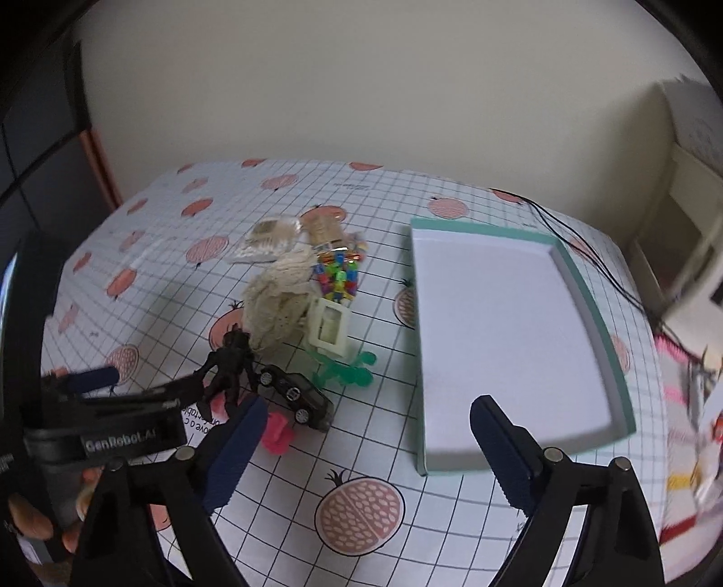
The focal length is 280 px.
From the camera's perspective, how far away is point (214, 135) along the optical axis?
1.907 feet

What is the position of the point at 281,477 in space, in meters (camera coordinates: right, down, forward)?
(-0.068, 0.128, 0.189)

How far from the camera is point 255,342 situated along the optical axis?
0.231 metres

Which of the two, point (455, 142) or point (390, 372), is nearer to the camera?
point (390, 372)

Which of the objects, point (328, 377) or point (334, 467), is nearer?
point (334, 467)

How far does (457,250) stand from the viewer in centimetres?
34.5

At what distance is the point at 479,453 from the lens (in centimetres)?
19.7

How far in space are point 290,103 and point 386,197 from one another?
35.9 cm

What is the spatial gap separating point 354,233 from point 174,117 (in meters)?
0.821

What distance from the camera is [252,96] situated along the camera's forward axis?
1.574ft

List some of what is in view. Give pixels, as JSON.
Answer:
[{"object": "teal-rimmed tray", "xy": [606, 334]}]

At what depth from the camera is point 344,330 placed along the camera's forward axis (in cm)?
24.6

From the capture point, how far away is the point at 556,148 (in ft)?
1.224

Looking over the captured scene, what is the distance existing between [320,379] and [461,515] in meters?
0.166

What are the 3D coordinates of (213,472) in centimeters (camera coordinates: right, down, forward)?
(-4.4, 4.5, 6.3)

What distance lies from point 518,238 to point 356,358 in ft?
0.932

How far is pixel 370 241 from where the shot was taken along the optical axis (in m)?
0.359

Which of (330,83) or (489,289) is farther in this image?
(330,83)
